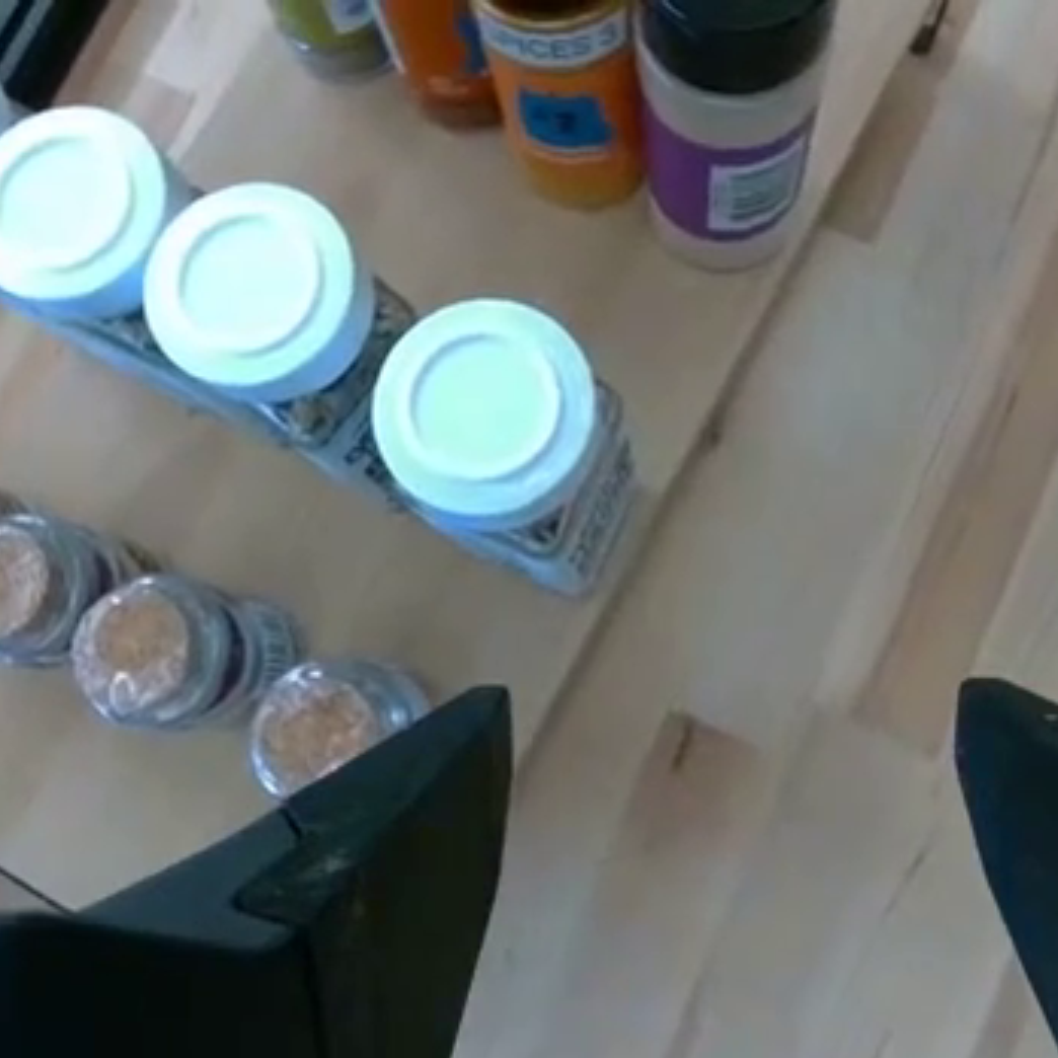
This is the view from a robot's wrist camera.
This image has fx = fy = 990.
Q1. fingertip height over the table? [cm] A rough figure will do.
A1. around 23 cm

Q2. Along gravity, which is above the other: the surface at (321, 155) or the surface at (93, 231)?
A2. the surface at (93, 231)

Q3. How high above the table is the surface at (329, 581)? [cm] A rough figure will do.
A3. around 5 cm

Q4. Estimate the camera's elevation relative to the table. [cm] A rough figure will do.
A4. around 34 cm

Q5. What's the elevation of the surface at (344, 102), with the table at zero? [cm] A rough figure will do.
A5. around 5 cm

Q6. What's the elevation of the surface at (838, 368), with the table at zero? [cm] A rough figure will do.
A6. around 0 cm

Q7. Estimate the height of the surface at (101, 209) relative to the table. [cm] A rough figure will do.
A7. around 15 cm

